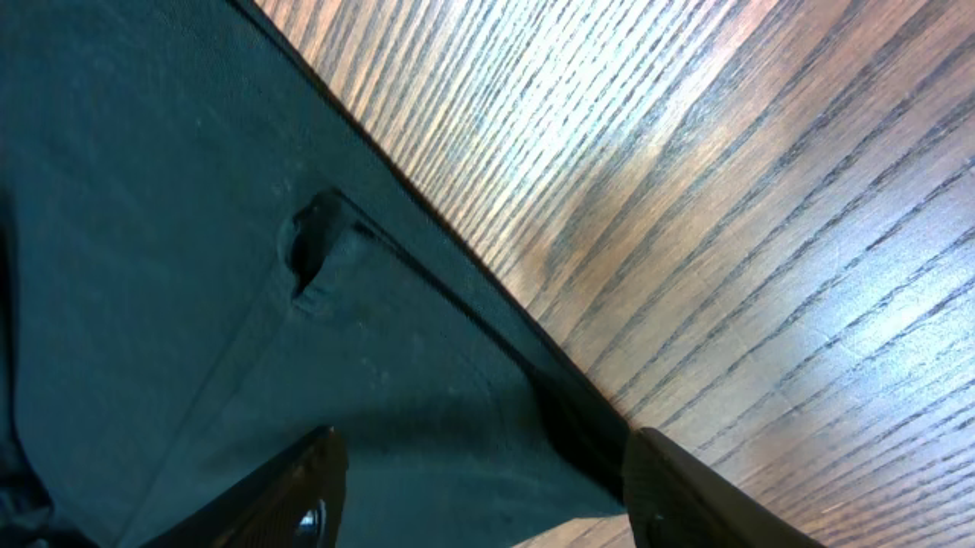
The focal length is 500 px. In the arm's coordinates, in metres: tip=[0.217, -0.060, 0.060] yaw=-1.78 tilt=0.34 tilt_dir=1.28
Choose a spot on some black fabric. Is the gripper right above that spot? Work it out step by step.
Black fabric: pixel (238, 317)
Where the gripper would land: (558, 301)
Error right in the image ≈ -0.138 m
Error up in the image ≈ -0.032 m
Image right, in the arm's axes = (cos(yaw), sin(yaw)) = (cos(-1.78), sin(-1.78)) = (-0.208, -0.978)
Image up, in the arm's axes = (-sin(yaw), cos(yaw)) = (0.978, -0.208)
Move = error right * image right + error up * image up = -0.138 * (-0.208, -0.978) + (-0.032) * (0.978, -0.208) = (-0.003, 0.142) m
Goal = tip + move = (0.217, -0.060) + (-0.003, 0.142) = (0.214, 0.082) m
Distance to move = sqrt((-0.003)^2 + 0.142^2) = 0.142 m
Lined up (within 0.02 m)? 0.142 >= 0.02, so no
